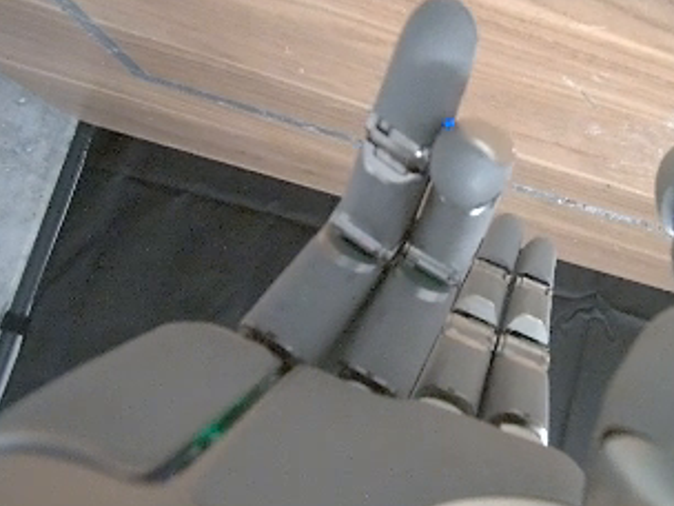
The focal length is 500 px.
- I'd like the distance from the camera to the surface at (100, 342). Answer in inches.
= 32
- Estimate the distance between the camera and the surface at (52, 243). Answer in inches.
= 33
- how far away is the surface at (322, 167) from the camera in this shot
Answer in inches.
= 25
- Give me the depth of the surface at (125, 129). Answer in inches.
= 31
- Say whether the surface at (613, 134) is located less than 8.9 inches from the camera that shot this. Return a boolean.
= False
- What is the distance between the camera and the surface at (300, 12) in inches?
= 13
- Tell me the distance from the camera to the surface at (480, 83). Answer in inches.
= 13
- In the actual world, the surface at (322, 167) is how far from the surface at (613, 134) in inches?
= 15
